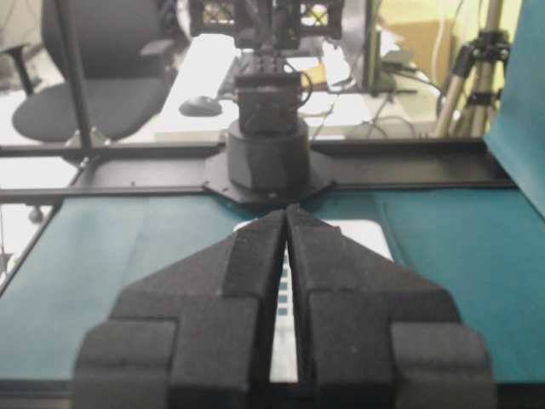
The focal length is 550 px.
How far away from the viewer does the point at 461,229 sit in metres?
0.733

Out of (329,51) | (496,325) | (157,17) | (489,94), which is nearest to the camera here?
(496,325)

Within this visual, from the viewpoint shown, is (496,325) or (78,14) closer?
(496,325)

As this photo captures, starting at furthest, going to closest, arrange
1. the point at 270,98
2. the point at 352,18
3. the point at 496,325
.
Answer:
the point at 352,18, the point at 270,98, the point at 496,325

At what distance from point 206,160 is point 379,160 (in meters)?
0.285

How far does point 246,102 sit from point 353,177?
8.29 inches

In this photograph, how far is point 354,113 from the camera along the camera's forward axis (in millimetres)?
1266

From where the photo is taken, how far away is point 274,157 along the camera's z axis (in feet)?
2.493

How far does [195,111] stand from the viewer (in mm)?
1211

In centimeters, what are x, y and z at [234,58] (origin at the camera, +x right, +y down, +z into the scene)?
(-9.9, -44.4, 159.6)

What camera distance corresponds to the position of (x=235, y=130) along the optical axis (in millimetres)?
788

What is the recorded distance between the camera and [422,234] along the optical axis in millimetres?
720

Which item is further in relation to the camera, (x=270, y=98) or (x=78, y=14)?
(x=78, y=14)

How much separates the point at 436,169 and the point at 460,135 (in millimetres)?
313

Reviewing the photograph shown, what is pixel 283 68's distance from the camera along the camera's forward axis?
2.627ft

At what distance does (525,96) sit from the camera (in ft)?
2.777

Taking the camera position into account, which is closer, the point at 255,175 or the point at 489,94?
the point at 255,175

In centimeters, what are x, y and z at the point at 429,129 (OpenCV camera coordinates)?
(35.4, -18.4, 122.2)

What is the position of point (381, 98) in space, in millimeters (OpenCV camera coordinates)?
(273, -278, 1349)

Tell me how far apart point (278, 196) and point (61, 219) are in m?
0.292

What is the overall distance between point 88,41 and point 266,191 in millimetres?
1548

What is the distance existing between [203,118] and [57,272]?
0.635 metres

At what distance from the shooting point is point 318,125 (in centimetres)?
120.4
